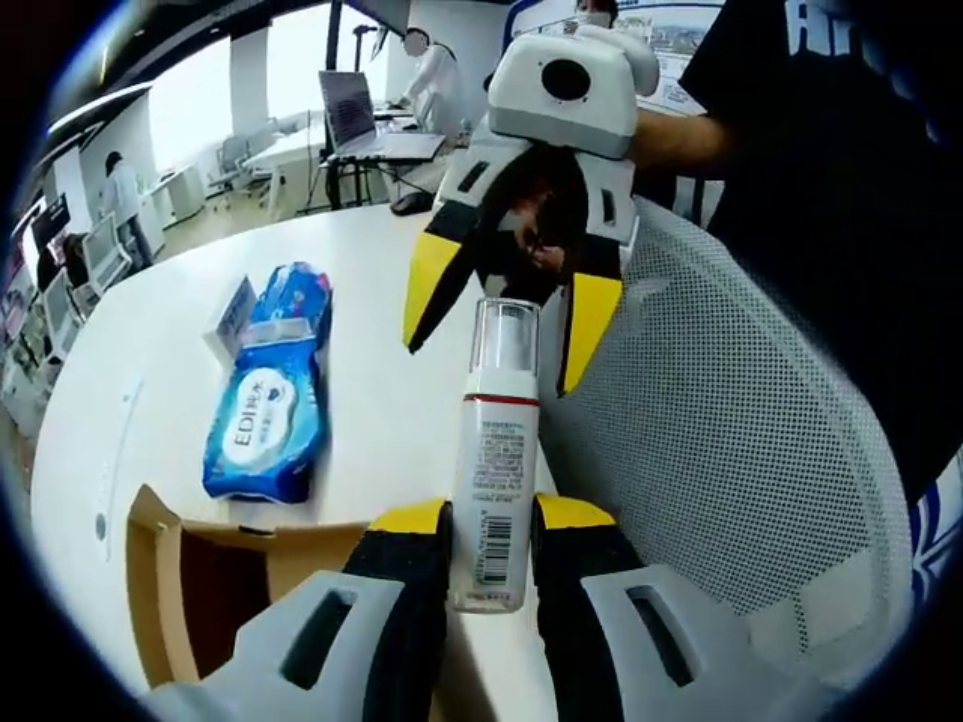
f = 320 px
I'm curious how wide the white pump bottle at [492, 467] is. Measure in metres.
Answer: 0.026 m
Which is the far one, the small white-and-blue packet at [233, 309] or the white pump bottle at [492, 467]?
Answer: the small white-and-blue packet
